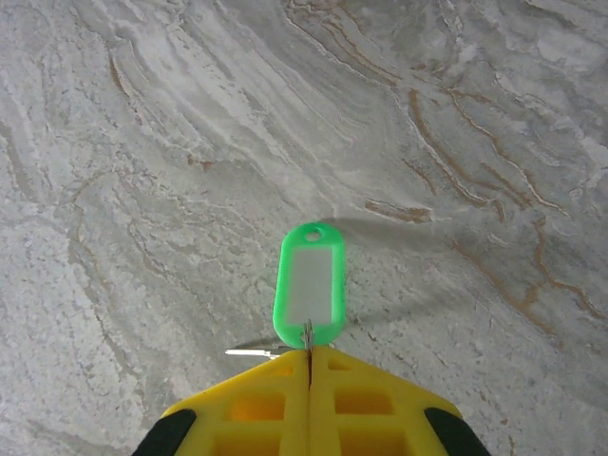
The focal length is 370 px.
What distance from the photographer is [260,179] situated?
0.477 feet

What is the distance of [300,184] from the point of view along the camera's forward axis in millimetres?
143

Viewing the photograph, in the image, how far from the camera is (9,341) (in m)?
0.14

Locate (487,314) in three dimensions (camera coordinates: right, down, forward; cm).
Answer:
(6.2, 2.9, 12.5)

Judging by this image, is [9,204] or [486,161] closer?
[486,161]

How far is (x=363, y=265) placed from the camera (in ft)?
0.44

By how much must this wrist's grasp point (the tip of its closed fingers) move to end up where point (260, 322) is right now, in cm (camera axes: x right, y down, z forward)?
(-1.7, -0.2, 4.0)

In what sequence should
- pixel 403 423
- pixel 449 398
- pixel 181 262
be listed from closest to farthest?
1. pixel 403 423
2. pixel 449 398
3. pixel 181 262

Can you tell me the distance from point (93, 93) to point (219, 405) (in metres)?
0.16

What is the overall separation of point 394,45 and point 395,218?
73 mm

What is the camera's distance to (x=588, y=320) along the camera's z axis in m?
0.12

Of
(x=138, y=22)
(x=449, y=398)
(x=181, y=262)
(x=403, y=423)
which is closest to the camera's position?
(x=403, y=423)

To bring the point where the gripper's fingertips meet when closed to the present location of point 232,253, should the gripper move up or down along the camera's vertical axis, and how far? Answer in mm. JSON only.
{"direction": "up", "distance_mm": 26}

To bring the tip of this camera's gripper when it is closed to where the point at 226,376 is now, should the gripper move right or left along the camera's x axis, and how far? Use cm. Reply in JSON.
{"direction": "left", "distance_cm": 2.9}

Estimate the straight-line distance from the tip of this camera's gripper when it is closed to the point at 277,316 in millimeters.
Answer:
26

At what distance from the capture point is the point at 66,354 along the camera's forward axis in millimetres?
140

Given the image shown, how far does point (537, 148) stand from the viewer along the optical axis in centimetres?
13.5

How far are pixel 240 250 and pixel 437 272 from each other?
7.2cm

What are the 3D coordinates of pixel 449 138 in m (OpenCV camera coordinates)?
(0.055, -0.034, 0.140)

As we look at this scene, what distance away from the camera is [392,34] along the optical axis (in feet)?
0.50

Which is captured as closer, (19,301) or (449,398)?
(449,398)

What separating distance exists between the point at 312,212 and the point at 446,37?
0.09 meters

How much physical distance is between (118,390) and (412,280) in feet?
0.37

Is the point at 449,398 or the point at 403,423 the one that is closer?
the point at 403,423

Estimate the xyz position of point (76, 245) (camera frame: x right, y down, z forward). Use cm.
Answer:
(-9.3, 0.7, 14.9)

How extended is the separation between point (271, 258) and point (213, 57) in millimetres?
93

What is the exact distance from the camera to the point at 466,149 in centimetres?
13.8
